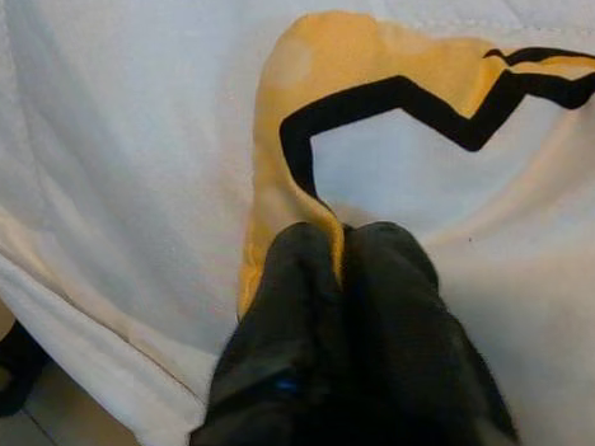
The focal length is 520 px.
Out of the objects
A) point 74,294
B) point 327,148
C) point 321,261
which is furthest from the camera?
point 74,294

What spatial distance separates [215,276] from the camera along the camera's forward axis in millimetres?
134

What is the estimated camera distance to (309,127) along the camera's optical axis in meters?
0.113

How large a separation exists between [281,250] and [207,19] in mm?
76

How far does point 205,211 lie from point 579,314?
8.7cm

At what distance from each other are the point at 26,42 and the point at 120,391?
0.354 ft

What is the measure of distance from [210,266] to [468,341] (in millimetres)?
82

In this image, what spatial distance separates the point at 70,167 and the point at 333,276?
109 millimetres

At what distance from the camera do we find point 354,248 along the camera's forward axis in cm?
8.6

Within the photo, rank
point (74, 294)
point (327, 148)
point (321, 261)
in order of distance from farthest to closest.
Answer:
1. point (74, 294)
2. point (327, 148)
3. point (321, 261)

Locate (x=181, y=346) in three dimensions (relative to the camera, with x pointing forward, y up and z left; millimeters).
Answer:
(149, -36, 34)

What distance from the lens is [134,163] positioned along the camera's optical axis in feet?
0.444

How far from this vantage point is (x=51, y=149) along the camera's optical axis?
6.14 inches

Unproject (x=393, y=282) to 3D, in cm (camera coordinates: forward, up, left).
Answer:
(7.1, -0.8, -1.3)

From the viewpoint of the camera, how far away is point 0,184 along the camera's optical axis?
168mm

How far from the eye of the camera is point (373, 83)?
112 mm

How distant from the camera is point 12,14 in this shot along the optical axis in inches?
5.80

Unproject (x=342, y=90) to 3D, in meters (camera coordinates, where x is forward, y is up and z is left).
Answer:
(0.112, 0.029, -0.010)

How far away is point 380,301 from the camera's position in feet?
0.227

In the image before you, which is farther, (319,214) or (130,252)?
(130,252)

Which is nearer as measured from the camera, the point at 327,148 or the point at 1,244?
the point at 327,148

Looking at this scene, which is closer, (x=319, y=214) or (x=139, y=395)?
(x=319, y=214)

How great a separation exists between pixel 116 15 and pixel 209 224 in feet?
0.201
